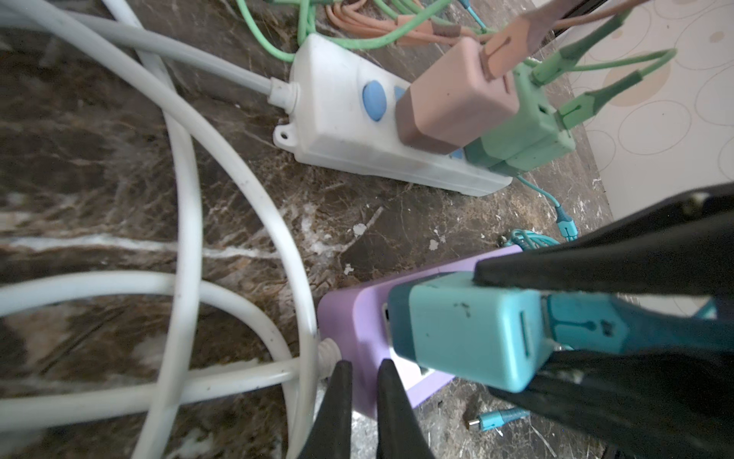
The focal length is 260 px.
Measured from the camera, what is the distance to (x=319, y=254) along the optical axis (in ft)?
0.424

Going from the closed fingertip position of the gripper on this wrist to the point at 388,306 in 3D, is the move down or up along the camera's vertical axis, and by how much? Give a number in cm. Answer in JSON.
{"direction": "up", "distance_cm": 2.3}

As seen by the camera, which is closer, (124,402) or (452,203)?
(124,402)

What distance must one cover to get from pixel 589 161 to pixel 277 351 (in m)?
0.680

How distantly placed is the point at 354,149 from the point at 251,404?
0.110 metres

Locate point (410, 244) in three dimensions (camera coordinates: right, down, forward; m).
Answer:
(0.031, 0.009, 0.169)

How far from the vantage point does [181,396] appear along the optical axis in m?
0.077

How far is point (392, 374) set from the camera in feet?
0.277

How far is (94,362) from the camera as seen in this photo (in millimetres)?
78

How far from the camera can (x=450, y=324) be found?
0.256 ft

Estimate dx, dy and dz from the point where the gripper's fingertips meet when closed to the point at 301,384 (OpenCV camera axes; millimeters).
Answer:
(-22, 2, 0)

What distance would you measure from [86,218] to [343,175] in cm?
10.5

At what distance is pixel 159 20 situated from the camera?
4.34 inches

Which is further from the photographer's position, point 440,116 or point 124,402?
point 440,116

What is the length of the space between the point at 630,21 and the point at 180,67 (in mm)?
898

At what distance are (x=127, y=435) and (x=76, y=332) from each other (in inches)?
1.30

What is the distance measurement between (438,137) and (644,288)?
0.099m

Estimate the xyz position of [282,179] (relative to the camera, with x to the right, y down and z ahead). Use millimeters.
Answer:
(-40, -23, 127)

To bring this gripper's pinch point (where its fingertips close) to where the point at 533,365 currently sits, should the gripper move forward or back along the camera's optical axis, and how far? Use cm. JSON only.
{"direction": "back", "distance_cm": 2.0}

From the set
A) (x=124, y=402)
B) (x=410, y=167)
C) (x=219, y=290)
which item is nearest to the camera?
(x=124, y=402)

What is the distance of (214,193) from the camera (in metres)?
0.107

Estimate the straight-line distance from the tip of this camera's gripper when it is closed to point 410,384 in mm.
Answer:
25

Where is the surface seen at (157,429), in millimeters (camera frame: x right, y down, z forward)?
(-57, 52, 71)

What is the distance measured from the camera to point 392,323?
0.324 feet

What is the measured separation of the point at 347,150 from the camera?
126mm

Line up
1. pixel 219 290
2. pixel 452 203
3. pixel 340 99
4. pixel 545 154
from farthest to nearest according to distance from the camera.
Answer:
pixel 452 203, pixel 545 154, pixel 340 99, pixel 219 290

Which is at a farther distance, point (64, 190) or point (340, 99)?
point (340, 99)
